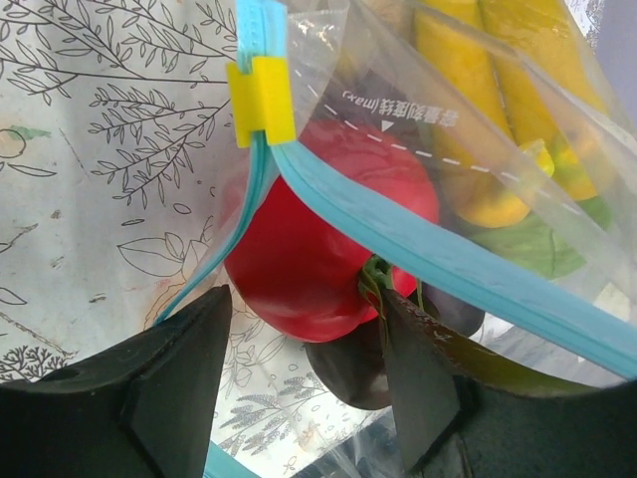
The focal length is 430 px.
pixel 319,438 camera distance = 0.245 meters
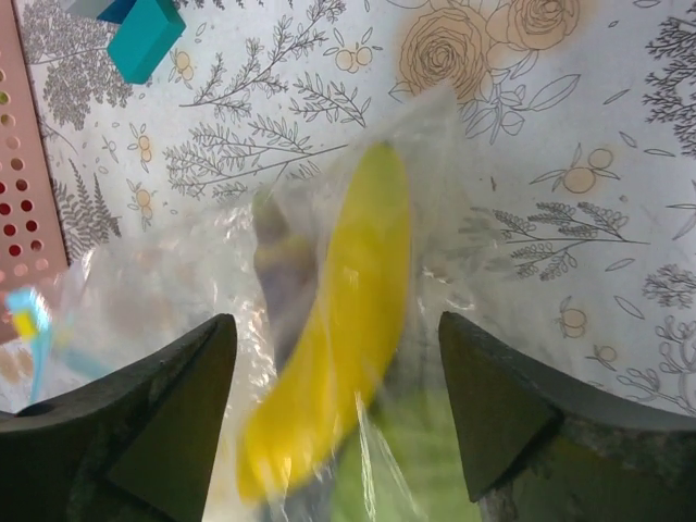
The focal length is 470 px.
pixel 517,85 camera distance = 0.195 meters
